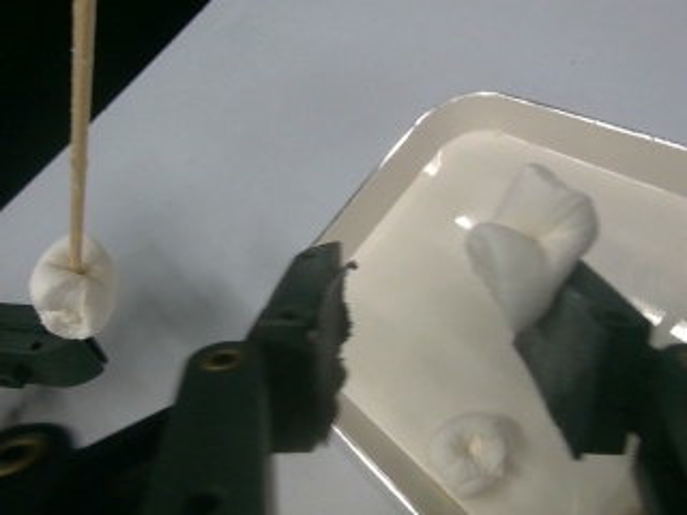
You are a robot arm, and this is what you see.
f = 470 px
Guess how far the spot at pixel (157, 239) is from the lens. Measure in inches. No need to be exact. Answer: roughly 12 in
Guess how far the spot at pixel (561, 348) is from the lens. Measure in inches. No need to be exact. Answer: roughly 3 in
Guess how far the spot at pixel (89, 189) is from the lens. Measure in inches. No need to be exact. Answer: roughly 14 in
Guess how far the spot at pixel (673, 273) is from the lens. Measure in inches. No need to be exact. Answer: roughly 6 in
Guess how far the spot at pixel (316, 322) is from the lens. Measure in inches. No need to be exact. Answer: roughly 3 in
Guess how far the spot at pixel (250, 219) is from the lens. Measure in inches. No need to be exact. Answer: roughly 10 in
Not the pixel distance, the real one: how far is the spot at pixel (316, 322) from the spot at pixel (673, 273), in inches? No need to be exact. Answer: roughly 5 in
